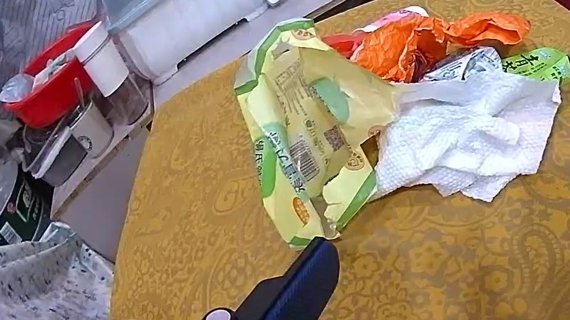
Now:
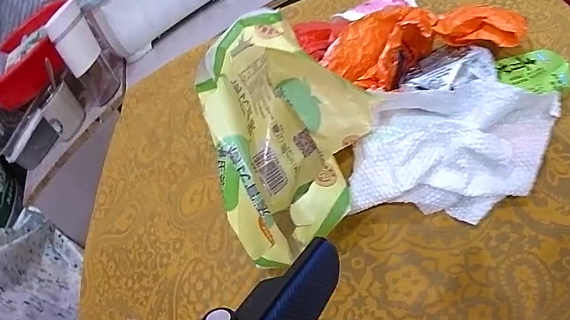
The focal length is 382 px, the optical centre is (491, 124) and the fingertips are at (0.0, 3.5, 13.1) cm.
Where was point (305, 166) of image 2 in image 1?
[335, 158]
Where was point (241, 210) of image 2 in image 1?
[277, 195]
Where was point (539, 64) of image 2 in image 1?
[542, 59]
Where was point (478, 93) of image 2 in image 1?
[487, 83]
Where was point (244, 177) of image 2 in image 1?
[282, 158]
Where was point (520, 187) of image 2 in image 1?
[529, 166]
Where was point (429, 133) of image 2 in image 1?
[444, 119]
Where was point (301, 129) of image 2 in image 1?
[331, 126]
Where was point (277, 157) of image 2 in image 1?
[310, 148]
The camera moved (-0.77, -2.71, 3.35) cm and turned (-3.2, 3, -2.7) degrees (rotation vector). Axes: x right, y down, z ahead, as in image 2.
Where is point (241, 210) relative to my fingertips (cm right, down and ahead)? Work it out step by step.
Same point in image 1: (277, 195)
Lens distortion: too large to triangulate
Depth: about 22.0 cm
Right of the camera: about -17.4 cm
Down from the camera: about 6.0 cm
Offset = (right, down, depth) - fingertips = (-17.4, 6.0, 22.0) - (0.0, 3.5, 13.1) = (-17.4, 2.5, 8.9) cm
Between the fingers? no
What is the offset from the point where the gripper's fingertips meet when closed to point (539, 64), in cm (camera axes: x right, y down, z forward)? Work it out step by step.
Same point in image 1: (542, 59)
Lens distortion: small
Without the rotation = (542, 59) rotated by (3.2, -3, 2.7) degrees = (526, 39)
Parallax in y = 39 - 64 = -25 px
Pixels from centre = 39 - 124 = -85 px
Depth = (focal length * move down - pixels from centre * move ahead) / parallax = (382 * (-2.71) - (-85) * 3.35) / (-25) = (-1035.22 - (-284.75)) / (-25) = -750.47 / (-25) = 30.0 cm
Right of the camera: about 3.9 cm
Down from the camera: about -4.9 cm
Offset = (right, down, depth) - fingertips = (3.9, -4.9, 30.0) - (0.0, 3.5, 13.1) = (3.9, -8.4, 16.9) cm
Between the fingers? no
